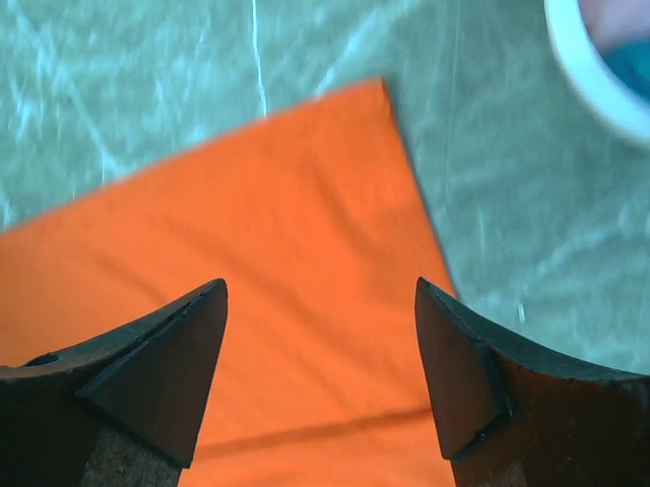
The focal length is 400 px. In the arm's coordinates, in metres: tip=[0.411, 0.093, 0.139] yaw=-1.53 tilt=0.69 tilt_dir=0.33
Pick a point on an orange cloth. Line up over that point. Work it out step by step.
Orange cloth: pixel (299, 208)
Where the gripper would land: (370, 229)
Error right in the image ≈ -0.049 m
Error up in the image ≈ 0.013 m
Image right, in the arm's axes = (cos(yaw), sin(yaw)) = (cos(-1.53), sin(-1.53)) = (0.041, -0.999)
Image up, in the arm's axes = (-sin(yaw), cos(yaw)) = (0.999, 0.041)
Move = error right * image right + error up * image up = -0.049 * (0.041, -0.999) + 0.013 * (0.999, 0.041) = (0.011, 0.049) m
Goal = tip + move = (0.411, 0.093) + (0.011, 0.049) = (0.422, 0.142) m
Length of the move = sqrt(0.011^2 + 0.049^2) = 0.050 m
Already lined up (within 0.02 m)? 0.050 >= 0.02, so no
